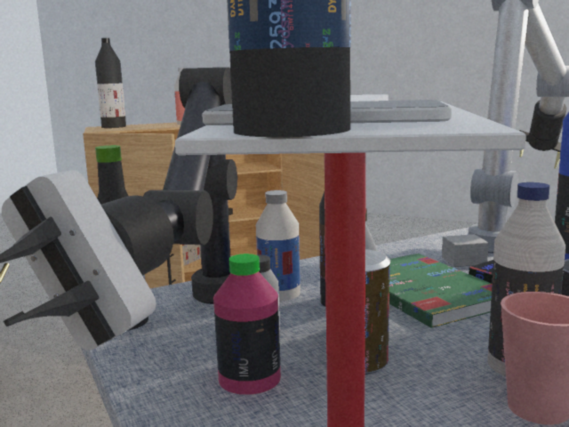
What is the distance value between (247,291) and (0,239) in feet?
12.850

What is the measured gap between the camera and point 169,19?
492.7cm

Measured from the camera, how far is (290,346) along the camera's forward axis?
70.1 centimetres

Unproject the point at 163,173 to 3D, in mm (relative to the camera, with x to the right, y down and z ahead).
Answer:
(-390, -127, 1912)

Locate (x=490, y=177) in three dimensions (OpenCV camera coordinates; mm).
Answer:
(348, -61, 1005)

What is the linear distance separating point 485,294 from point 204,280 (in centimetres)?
38.1

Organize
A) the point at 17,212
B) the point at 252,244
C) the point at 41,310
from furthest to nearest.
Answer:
1. the point at 252,244
2. the point at 17,212
3. the point at 41,310

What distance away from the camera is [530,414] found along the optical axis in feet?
1.772

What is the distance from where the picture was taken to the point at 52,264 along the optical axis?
44.6 centimetres

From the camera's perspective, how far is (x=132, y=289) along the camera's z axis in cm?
45.5

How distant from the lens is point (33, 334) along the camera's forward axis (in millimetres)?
2549

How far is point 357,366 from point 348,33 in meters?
0.240

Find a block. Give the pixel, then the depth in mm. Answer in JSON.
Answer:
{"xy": [464, 250], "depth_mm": 950}

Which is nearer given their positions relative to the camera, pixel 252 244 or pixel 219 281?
pixel 219 281

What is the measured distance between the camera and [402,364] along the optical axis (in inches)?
25.68

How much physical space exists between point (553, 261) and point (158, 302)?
1.705 ft

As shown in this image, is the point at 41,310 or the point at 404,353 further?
the point at 404,353

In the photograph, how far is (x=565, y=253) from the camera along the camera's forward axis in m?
0.880
